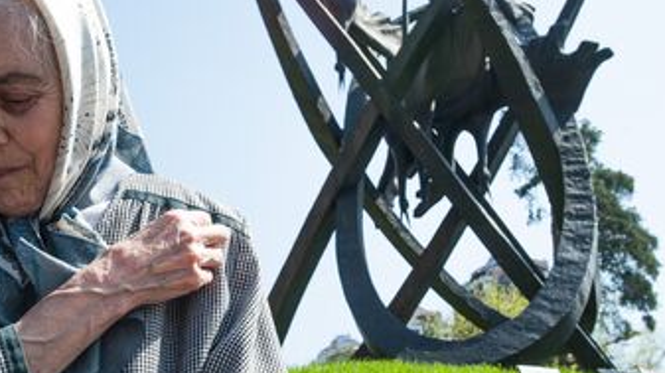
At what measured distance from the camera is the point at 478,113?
9415 millimetres

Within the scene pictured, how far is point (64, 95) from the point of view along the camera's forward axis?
1295 millimetres

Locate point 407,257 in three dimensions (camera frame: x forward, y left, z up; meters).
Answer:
(9.72, -0.96, -0.93)

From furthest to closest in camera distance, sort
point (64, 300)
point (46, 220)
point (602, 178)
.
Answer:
point (602, 178), point (46, 220), point (64, 300)

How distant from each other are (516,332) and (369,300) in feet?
5.55

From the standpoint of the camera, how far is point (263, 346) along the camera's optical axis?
134cm

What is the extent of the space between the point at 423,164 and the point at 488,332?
228 centimetres

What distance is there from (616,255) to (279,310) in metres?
24.7

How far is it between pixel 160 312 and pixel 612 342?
93.8ft

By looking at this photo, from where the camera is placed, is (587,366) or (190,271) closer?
(190,271)

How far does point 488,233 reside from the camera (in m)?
8.25

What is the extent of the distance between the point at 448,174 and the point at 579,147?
137cm

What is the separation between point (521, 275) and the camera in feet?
27.7

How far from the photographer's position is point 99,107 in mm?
1397

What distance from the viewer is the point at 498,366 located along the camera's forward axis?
276 inches

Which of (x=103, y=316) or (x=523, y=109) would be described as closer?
(x=103, y=316)

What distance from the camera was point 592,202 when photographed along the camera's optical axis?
7657mm

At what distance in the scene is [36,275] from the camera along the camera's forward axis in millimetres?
1209

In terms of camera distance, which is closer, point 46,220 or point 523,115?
point 46,220

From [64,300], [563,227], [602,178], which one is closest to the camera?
[64,300]

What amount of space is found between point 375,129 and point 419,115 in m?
0.80

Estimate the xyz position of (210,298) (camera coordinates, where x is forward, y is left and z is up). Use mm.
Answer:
(1273, 217, -199)

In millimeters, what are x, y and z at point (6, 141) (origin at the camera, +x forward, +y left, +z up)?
(1244, 579, 81)
